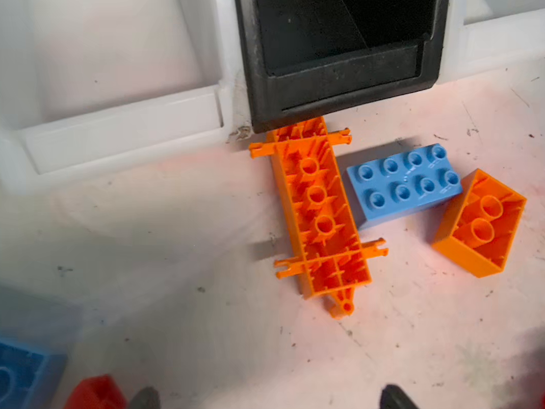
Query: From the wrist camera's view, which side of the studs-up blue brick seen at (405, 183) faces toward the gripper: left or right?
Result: Left
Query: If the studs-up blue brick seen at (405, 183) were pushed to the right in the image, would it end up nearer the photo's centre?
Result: No
